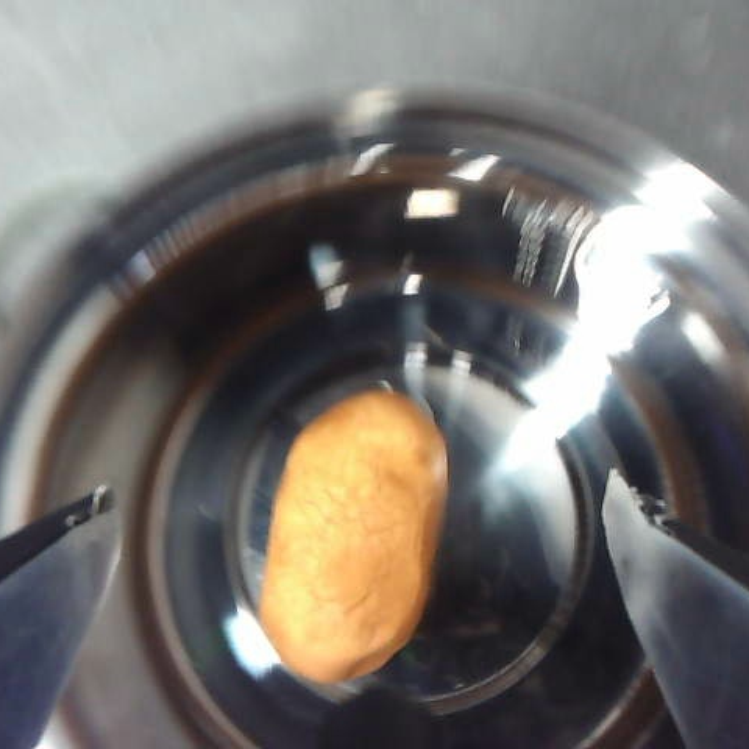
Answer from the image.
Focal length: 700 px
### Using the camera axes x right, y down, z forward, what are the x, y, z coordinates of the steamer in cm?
5.5, 6.7, 26.8

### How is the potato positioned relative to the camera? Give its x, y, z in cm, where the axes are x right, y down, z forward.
-0.3, 4.6, 19.8

